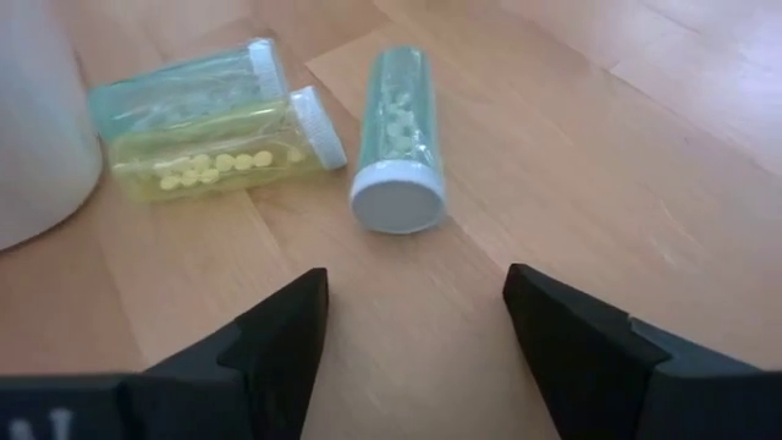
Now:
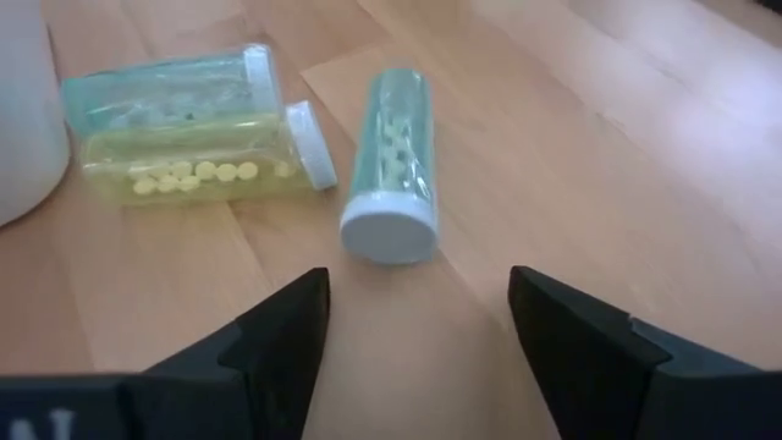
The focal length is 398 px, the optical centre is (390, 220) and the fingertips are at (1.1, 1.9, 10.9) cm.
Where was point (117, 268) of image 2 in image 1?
[151, 260]
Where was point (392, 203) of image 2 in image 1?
[397, 171]
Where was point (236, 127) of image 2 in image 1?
[246, 117]
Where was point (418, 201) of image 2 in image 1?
[423, 168]
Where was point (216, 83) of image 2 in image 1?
[226, 79]
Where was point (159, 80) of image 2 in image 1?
[174, 82]
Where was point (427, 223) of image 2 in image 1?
[433, 188]
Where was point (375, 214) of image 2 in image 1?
[382, 183]
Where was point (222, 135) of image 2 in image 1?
[235, 126]
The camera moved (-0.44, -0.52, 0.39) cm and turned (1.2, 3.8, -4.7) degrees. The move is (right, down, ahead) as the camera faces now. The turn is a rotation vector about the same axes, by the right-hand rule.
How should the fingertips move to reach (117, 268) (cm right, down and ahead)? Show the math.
Same point in image 1: (151, 260)
Lens distortion: small
Corrected for the turn = (151, 260) rotated by (-1.2, -3.8, 4.7) degrees = (110, 249)
Disparity in y = 249 - 268 = -19 px
Pixels from centre = 249 - 220 = 29 px
Depth = (focal length · move down - pixels from centre · move ahead) / disparity = (398 · (-0.52) - 29 · 0.39) / (-19) = (-206.96 - 11.31) / (-19) = -218.27 / (-19) = 11.5 cm
Right of the camera = (x - centre x) · depth / focal length = (117 - 390) · 11.5 / 398 = -7.9 cm
Down from the camera = (y - centre y) · depth / focal length = (268 - 220) · 11.5 / 398 = 1.4 cm
From the fingertips = (right, down, depth) - fingertips = (-7.9, 1.4, 11.5) - (1.1, 1.9, 10.9) = (-9.0, -0.5, 0.6) cm
If I closed now, would that point be between the fingertips? no
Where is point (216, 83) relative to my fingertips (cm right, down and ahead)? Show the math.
Same point in image 1: (226, 79)
Lens distortion: small
Corrected for the turn = (226, 79) rotated by (-1.2, -3.8, 4.7) degrees = (208, 70)
Disparity in y = 70 - 83 = -13 px
Pixels from centre = 70 - 220 = -150 px
Depth = (focal length · move down - pixels from centre · move ahead) / disparity = (398 · (-0.52) - (-150) · 0.39) / (-13) = (-206.96 - (-58.5)) / (-13) = -148.46 / (-13) = 11.4 cm
Right of the camera = (x - centre x) · depth / focal length = (216 - 390) · 11.4 / 398 = -5.0 cm
Down from the camera = (y - centre y) · depth / focal length = (83 - 220) · 11.4 / 398 = -3.9 cm
From the fingertips = (right, down, depth) - fingertips = (-5.0, -3.9, 11.4) - (1.1, 1.9, 10.9) = (-6.1, -5.8, 0.5) cm
If I closed now, would that point be between the fingertips? no
